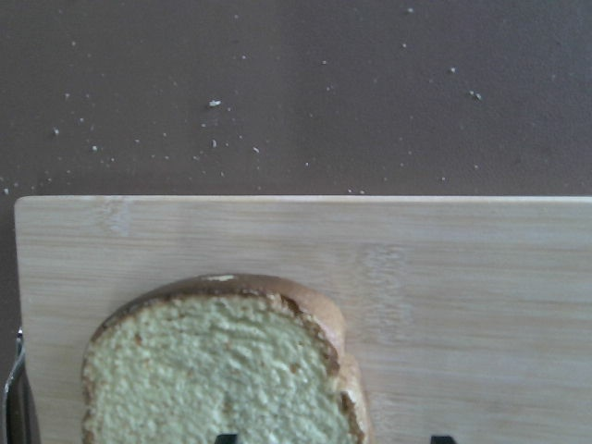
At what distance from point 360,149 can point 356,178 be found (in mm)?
12

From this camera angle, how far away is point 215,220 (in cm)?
17.1

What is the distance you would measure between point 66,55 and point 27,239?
0.279ft

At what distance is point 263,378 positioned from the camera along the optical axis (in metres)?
0.152

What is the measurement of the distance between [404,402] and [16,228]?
7.12 inches

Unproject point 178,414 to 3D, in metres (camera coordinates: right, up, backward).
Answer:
(-0.044, -0.072, -0.159)

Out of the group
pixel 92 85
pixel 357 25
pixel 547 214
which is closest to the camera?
pixel 547 214

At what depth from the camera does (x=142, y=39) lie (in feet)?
0.613

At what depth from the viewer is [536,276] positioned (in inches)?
5.90

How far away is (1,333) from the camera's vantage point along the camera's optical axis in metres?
0.218

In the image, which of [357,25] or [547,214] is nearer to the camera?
[547,214]

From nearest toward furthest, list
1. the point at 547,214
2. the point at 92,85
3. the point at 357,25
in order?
the point at 547,214
the point at 357,25
the point at 92,85

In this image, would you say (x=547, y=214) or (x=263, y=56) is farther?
(x=263, y=56)

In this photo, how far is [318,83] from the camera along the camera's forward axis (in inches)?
6.82

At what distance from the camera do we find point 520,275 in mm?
151

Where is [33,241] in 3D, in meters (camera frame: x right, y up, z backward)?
(-0.116, -0.009, -0.189)

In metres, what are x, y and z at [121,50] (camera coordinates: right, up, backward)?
(-0.078, 0.075, -0.189)

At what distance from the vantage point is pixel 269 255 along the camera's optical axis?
168mm

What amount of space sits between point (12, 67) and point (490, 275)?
22.9 cm

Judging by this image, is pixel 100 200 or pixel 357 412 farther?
pixel 100 200

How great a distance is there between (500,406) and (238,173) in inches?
5.37

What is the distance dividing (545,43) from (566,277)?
3.35 inches

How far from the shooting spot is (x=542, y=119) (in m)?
0.158
